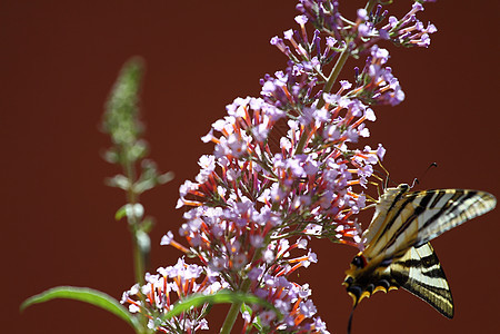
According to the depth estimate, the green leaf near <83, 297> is 32.9 centimeters from the camera.
